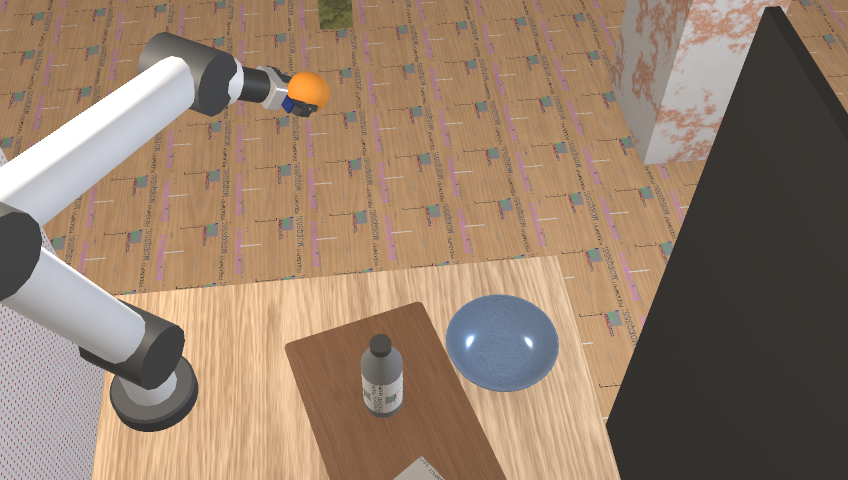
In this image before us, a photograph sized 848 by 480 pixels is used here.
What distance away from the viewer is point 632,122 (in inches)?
104.30

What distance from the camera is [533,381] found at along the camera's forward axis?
1.282 meters

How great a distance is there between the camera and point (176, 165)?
2.570 m

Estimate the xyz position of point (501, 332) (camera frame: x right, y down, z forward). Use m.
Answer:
(0.123, 0.147, 1.369)

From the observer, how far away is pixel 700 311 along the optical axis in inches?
56.14

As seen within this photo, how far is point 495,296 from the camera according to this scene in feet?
4.446

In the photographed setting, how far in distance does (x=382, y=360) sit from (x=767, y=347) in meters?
0.538

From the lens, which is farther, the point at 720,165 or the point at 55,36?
the point at 55,36

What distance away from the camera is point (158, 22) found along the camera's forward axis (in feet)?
9.840

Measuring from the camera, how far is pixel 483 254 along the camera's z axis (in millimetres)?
2372

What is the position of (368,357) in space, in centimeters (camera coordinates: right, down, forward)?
(-7.7, 16.2, 118.9)

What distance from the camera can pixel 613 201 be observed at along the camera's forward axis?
2500 millimetres

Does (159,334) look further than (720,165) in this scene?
No

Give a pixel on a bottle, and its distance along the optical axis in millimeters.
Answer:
(382,377), 1189 millimeters

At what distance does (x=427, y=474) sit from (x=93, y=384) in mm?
635

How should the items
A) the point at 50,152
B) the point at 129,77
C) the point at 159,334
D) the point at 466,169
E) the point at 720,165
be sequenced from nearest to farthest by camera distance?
the point at 50,152
the point at 159,334
the point at 720,165
the point at 466,169
the point at 129,77

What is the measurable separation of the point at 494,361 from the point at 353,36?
1.886 m

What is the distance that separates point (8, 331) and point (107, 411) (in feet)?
0.720
